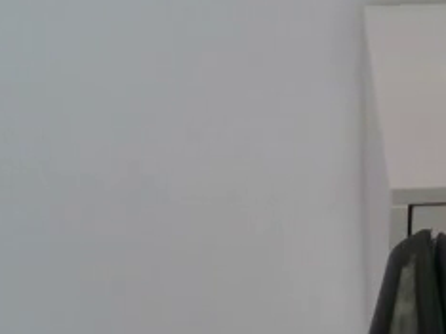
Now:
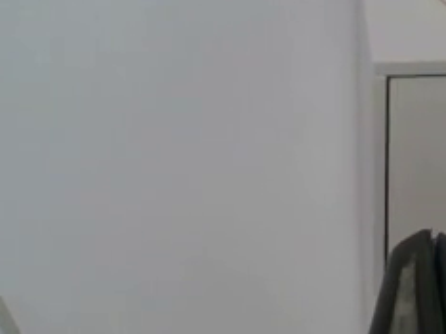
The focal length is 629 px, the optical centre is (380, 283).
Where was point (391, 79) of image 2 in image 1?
[414, 207]
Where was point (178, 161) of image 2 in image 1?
[151, 236]
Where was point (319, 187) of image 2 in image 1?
[317, 263]
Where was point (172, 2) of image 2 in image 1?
[138, 60]
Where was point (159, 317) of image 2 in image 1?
out of view
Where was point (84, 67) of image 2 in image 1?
[35, 134]
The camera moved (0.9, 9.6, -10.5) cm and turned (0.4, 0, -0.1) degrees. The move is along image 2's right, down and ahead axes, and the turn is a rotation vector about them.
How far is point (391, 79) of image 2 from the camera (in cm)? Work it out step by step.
In image 1: (414, 207)
Lens distortion: small
With the camera's turn undone = (414, 207) rotated by (-0.4, 0, 0.1) degrees = (414, 212)
Parallax in y = 212 - 79 = 133 px
Pixels from centre = 212 - 283 = -71 px
Depth = (focal length × move down - pixels from centre × move ahead) / parallax = (629 × 9.6 - (-71) × (-10.5)) / 133 = (6038.4 - 745.5) / 133 = 5292.9 / 133 = 39.8 cm
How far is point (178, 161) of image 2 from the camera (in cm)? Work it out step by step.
In image 1: (151, 236)
Lens distortion: small
With the camera's turn undone = (151, 236) rotated by (-0.4, 0, 0.1) degrees = (151, 240)
Parallax in y = 240 - 161 = 79 px
Pixels from centre = 240 - 283 = -43 px
Depth = (focal length × move down - pixels from centre × move ahead) / parallax = (629 × 9.6 - (-43) × (-10.5)) / 79 = (6038.4 - 451.5) / 79 = 5586.9 / 79 = 70.7 cm
